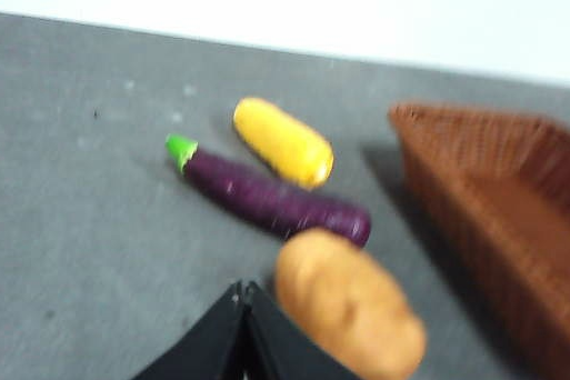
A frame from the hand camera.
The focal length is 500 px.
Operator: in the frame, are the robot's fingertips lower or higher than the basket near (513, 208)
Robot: Lower.
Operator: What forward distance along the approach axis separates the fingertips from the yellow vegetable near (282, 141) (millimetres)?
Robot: 307 millimetres.
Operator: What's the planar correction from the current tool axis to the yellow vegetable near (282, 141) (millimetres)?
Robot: Right 33 millimetres / down 36 millimetres.
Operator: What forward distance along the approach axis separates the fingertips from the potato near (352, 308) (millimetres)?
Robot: 93 millimetres.
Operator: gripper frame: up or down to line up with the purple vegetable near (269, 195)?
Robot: Down.
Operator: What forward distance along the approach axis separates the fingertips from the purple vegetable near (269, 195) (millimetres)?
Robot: 222 millimetres.
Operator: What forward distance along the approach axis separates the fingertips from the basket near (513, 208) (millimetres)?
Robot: 310 millimetres.
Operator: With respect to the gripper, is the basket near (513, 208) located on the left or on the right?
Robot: Right.
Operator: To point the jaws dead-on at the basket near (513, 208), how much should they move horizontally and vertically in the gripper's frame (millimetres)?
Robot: Right 243 millimetres / down 98 millimetres.
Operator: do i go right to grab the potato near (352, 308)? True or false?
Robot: True.
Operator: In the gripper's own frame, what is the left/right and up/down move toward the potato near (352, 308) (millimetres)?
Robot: Right 52 millimetres / down 64 millimetres.
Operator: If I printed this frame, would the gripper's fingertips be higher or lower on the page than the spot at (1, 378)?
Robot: Higher.
